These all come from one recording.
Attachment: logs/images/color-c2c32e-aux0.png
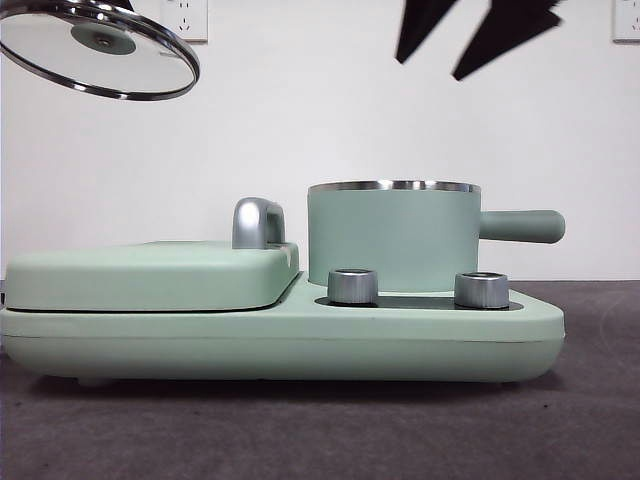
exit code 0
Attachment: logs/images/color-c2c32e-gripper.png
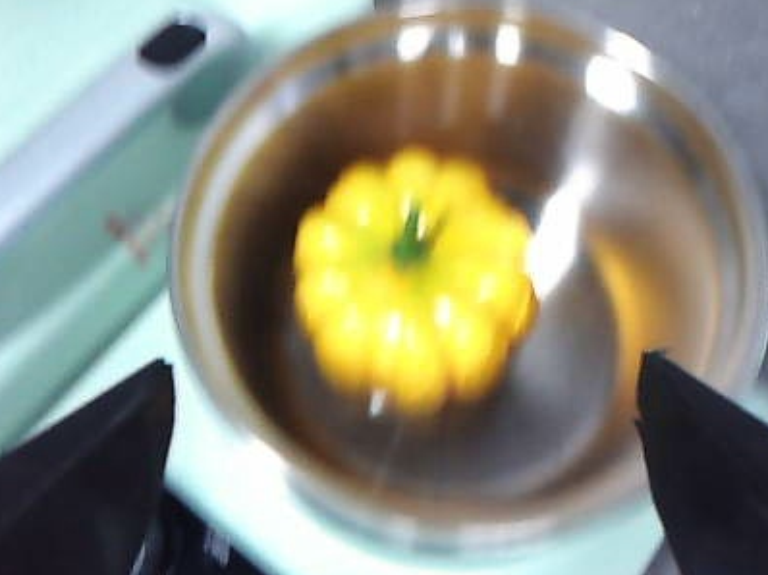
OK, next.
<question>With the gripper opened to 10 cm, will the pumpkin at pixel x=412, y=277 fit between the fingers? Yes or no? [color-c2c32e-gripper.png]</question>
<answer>yes</answer>
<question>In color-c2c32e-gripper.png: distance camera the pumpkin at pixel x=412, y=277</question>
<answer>26.2 cm</answer>
